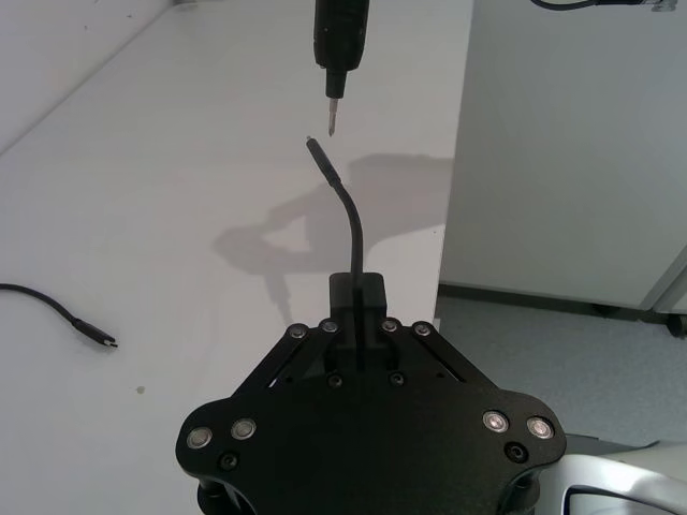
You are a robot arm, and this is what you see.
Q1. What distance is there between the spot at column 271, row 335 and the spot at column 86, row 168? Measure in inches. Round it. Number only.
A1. 12

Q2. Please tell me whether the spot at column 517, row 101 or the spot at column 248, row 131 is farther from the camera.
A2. spot at column 517, row 101

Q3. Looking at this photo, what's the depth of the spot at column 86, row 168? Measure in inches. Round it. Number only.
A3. 17

